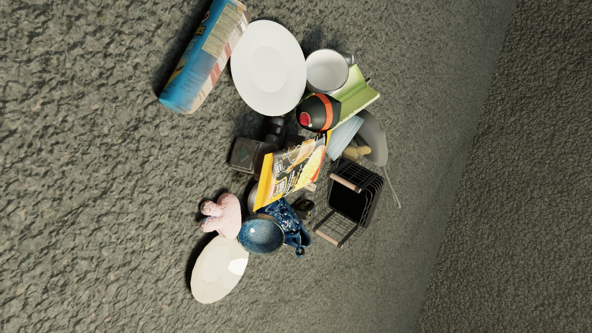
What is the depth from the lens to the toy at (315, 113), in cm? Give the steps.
Edge pixels: (296, 112), (340, 112)
Real span across the view ≈ 10.7 cm
Span in the image = 340 - 296 = 44 px
Focal length ≈ 420 px
Depth = focal length × real span / span in the image = 420 × 10.7 / 44 = 102.1 cm
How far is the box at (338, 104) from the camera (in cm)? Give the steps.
Edge pixels: (300, 125), (368, 79)
Real span across the view ≈ 21.6 cm
Span in the image = √((368 - 300)² + (125 - 79)²) = 82 px
Depth = focal length × real span / span in the image = 420 × 21.6 / 82 = 110.6 cm
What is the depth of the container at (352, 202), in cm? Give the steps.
Edge pixels: (363, 166), (326, 240)
Real span across the view ≈ 24.9 cm
Span in the image = √((363 - 326)² + (240 - 166)²) = 83 px
Depth = focal length × real span / span in the image = 420 × 24.9 / 83 = 126.0 cm
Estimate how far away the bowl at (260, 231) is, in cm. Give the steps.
Edge pixels: (237, 236), (284, 236)
Real span across the view ≈ 11.5 cm
Span in the image = 284 - 237 = 47 px
Depth = focal length × real span / span in the image = 420 × 11.5 / 47 = 102.8 cm
